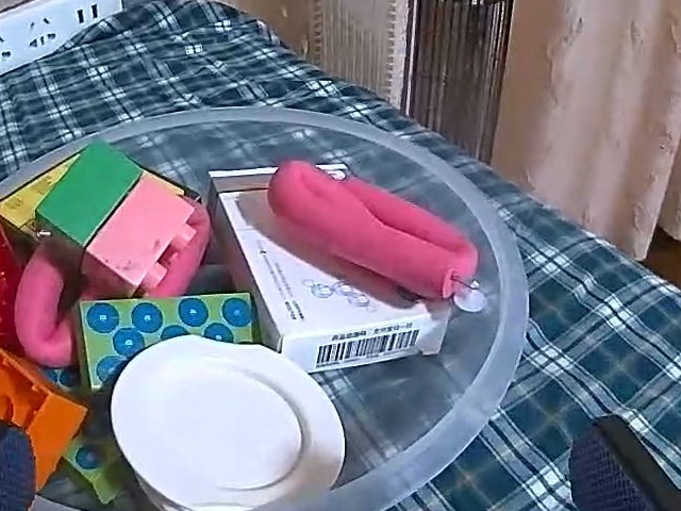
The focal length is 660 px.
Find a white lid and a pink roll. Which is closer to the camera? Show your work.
White lid: at (229, 427), depth ≈ 17.9 cm
Pink roll: at (372, 230), depth ≈ 21.7 cm
Compare the depths: 17.9 < 21.7
Closer: white lid
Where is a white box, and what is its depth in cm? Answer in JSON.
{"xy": [335, 294], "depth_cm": 22.1}
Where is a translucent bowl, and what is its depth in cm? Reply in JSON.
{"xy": [500, 336], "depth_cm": 19.3}
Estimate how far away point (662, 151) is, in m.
1.125
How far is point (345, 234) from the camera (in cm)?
21.8
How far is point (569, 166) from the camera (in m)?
1.025
